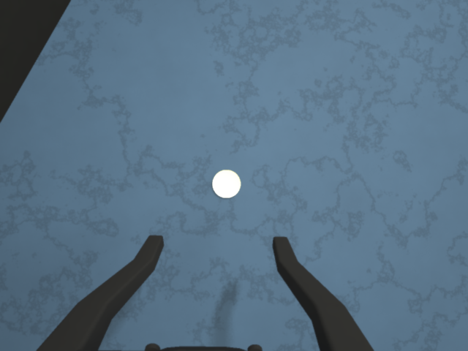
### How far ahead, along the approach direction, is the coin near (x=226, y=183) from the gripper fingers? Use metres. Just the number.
0.064

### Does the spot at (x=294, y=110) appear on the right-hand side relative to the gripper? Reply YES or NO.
YES

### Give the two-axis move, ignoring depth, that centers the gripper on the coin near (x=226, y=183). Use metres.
right by 0.003 / up by 0.010

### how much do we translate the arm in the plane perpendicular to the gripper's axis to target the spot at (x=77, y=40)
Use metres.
left by 0.129 / up by 0.124

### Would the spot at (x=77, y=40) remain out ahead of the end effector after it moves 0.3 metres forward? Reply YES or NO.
NO

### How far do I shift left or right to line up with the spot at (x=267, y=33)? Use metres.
right by 0.041

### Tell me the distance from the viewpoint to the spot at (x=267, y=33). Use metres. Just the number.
0.225

